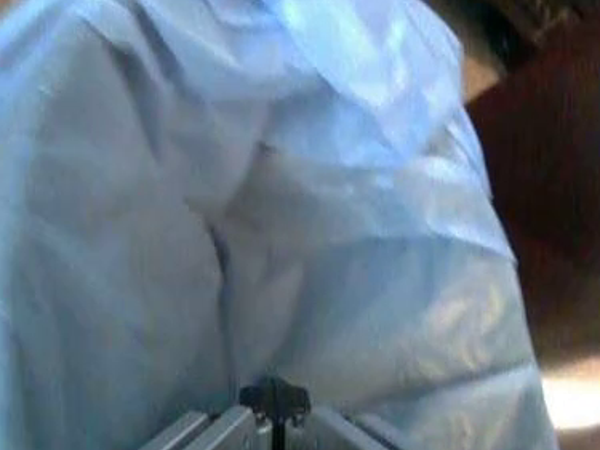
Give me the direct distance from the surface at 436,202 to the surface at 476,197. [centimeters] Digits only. 2.0
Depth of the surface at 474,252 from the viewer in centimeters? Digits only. 22.5
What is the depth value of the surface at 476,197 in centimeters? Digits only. 23.1
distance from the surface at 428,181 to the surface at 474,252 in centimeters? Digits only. 2.9
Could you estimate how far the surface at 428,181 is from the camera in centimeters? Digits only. 22.2
